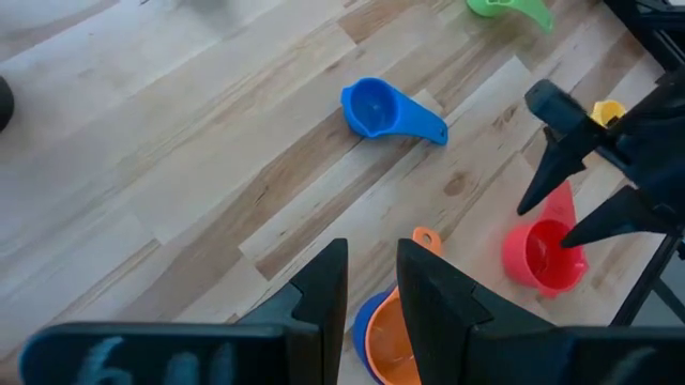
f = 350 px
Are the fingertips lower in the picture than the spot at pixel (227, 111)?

Yes.

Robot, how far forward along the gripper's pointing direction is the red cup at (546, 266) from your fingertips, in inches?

Roughly 9.6 inches.

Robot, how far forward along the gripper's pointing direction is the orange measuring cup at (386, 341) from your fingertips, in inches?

Roughly 6.7 inches.

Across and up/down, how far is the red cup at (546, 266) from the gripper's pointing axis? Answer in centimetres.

21.7 centimetres to the right, then 15.4 centimetres down.

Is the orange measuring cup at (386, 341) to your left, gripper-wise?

No.

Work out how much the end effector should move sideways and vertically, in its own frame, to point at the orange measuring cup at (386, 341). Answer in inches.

1.2 inches to the right, then 7.6 inches down.

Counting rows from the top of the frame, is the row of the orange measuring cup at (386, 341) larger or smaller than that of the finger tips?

Larger.

